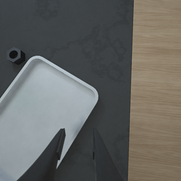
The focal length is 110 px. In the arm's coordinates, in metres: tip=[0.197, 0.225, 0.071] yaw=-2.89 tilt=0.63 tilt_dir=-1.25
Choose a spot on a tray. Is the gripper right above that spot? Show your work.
Tray: pixel (40, 114)
Spot straight below the gripper: (86, 122)
Gap right in the image ≈ -0.098 m
Gap up in the image ≈ 0.018 m
Image right, in the arm's axes = (cos(yaw), sin(yaw)) = (cos(-2.89), sin(-2.89)) = (-0.969, -0.249)
Image up, in the arm's axes = (-sin(yaw), cos(yaw)) = (0.249, -0.969)
Move = gap right · image right + gap up · image up = -0.098 · (-0.969, -0.249) + 0.018 · (0.249, -0.969) = (0.099, 0.007) m
Target = tip + move = (0.197, 0.225) + (0.099, 0.007) = (0.296, 0.232) m
Length of the move = √(0.099² + 0.007²) = 0.099 m
Lined up (within 0.02 m)? 0.099 ≥ 0.02, so no
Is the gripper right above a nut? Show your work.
Nut: pixel (13, 54)
Spot straight below the gripper: (86, 122)
Gap right in the image ≈ -0.169 m
Gap up in the image ≈ 0.156 m
Image right, in the arm's axes = (cos(yaw), sin(yaw)) = (cos(-2.89), sin(-2.89)) = (-0.969, -0.249)
Image up, in the arm's axes = (-sin(yaw), cos(yaw)) = (0.249, -0.969)
Move = gap right · image right + gap up · image up = -0.169 · (-0.969, -0.249) + 0.156 · (0.249, -0.969) = (0.203, -0.109) m
Target = tip + move = (0.197, 0.225) + (0.203, -0.109) = (0.400, 0.116) m
Length of the move = √(0.203² + (-0.109)²) = 0.230 m
Lined up (within 0.02 m)? 0.230 ≥ 0.02, so no
